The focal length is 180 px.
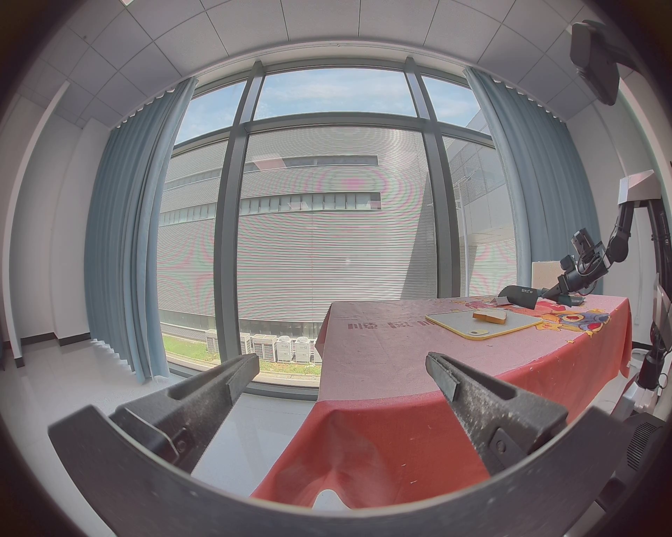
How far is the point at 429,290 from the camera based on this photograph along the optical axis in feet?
3.806

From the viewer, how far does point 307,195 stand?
1162 mm

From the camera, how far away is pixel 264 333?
3.862 feet

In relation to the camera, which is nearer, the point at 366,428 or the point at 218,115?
the point at 366,428

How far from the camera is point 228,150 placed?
3.315 feet

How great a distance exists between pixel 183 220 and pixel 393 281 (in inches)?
62.78

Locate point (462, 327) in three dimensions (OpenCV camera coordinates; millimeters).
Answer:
(272, 127, 333)

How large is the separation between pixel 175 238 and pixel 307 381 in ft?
4.756

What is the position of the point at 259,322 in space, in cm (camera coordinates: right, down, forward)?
(-51.6, 37.5, 117.7)

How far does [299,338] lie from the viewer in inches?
46.18

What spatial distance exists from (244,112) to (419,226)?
60.49 inches

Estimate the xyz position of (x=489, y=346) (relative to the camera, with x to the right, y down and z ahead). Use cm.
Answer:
(25.1, 12.9, 22.9)

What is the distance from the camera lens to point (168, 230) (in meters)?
1.126

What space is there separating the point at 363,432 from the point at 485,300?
2.450 feet

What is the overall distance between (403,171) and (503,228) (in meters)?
0.890

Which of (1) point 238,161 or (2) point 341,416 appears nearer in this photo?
(2) point 341,416

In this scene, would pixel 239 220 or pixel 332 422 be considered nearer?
pixel 332 422

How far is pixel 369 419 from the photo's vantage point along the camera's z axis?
140 mm

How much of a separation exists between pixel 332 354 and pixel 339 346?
0.032 m

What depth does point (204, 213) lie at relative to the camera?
1.113m

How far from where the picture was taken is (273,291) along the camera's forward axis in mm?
1175
